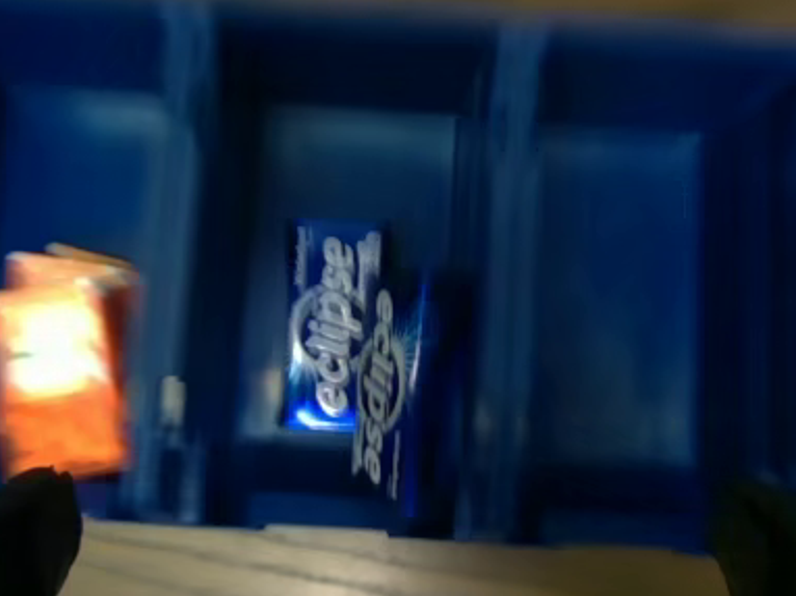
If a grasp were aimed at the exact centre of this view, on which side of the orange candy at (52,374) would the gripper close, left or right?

right

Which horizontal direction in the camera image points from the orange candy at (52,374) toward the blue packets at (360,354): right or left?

right

